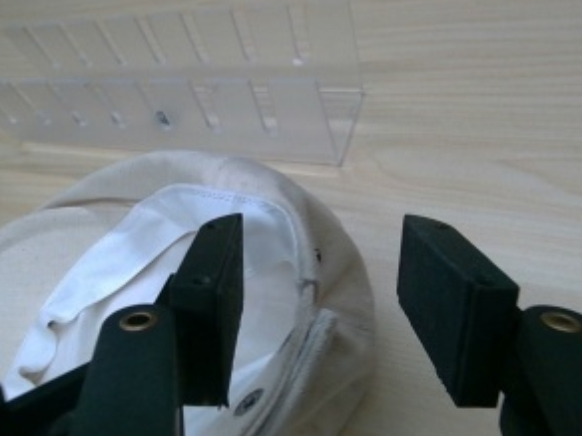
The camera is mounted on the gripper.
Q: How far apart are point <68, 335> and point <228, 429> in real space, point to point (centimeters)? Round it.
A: Approx. 18 cm.
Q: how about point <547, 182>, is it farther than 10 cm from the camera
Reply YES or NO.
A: YES.
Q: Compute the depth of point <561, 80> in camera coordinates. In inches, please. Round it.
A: Approx. 10 in.
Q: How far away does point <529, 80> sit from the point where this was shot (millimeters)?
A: Approx. 262 mm.
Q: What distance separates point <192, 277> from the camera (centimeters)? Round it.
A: Approx. 7 cm.
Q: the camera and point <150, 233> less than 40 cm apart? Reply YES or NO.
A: YES.
